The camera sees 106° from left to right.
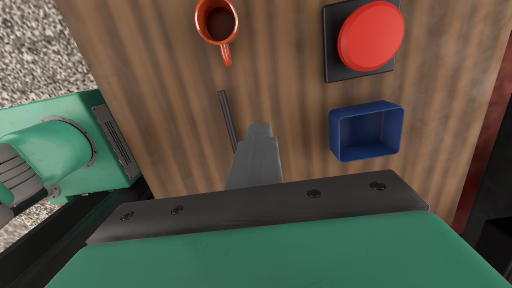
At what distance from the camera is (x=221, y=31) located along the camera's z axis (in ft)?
1.141

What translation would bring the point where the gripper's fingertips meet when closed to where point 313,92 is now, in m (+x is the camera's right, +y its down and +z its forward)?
(0.113, -0.097, 0.212)

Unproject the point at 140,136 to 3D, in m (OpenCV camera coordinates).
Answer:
(-0.261, -0.017, 0.438)

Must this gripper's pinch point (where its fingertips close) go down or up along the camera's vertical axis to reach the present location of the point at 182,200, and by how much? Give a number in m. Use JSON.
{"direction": "down", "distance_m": 0.031}

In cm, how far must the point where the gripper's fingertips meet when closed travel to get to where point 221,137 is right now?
26.7

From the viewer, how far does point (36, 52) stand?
1.091m

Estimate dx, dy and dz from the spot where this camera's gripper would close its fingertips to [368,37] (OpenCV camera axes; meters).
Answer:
(0.172, -0.159, 0.120)

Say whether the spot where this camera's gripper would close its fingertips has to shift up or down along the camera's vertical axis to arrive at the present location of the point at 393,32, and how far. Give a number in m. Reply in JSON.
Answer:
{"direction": "up", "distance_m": 0.166}

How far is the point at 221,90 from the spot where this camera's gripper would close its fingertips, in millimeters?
245

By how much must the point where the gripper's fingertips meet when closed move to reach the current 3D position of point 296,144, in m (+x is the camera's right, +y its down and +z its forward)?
(0.088, 0.010, 0.261)

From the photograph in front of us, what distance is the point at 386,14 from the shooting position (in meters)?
0.294

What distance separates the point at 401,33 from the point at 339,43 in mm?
92

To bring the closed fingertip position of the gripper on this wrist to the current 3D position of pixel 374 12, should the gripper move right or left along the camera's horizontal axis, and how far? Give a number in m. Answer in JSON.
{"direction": "right", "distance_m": 0.174}

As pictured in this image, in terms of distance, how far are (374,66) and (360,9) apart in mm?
90

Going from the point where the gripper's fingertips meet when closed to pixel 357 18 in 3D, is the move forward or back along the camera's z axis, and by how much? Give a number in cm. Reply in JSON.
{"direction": "forward", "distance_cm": 11.1}

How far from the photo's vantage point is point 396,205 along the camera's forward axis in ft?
0.184

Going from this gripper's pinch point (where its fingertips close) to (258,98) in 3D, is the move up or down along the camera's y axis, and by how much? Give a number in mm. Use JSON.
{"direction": "up", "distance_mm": 86}

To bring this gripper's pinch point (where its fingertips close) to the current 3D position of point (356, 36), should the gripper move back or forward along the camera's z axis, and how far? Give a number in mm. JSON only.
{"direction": "forward", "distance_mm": 120}

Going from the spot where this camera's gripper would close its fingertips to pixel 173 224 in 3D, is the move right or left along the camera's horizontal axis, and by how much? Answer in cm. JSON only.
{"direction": "left", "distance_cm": 3.3}

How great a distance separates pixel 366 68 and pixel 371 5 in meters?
0.089
